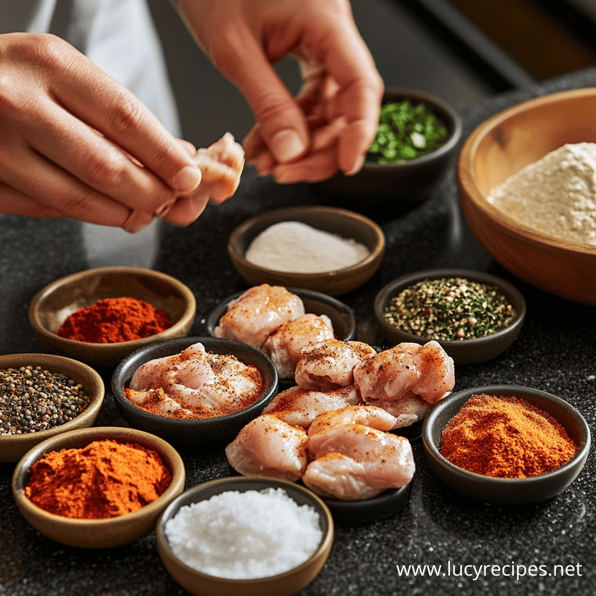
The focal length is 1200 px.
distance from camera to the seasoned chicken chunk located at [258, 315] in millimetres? About 764 mm from the camera.
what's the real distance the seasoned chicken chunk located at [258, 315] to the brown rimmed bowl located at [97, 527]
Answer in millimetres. 205 mm
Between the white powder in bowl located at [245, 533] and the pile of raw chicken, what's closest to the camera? The white powder in bowl sits closer.
